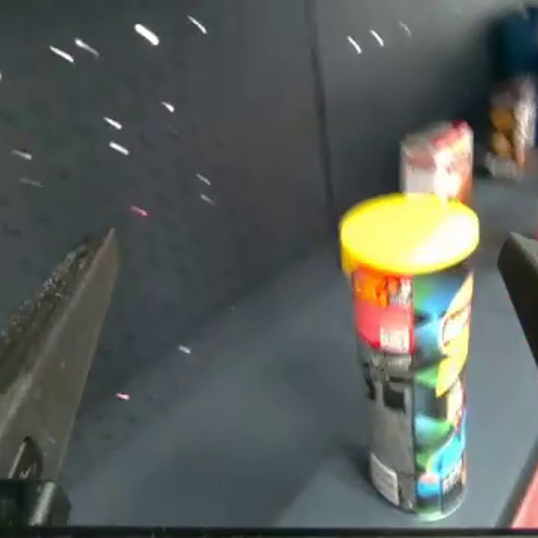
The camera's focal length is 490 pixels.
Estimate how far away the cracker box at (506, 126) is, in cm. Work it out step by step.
Actual size ≈ 7.4 cm
Edge pixels: (492, 125), (533, 130)
Size in the image = sqrt((533 - 492)^2 + (130 - 125)^2) = 41 px
Distance = focal length * actual size / size in the image = 490 * 7.4 / 41 = 88.4 cm
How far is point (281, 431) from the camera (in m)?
0.421
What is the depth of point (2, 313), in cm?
35.3
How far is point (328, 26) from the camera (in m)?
0.502
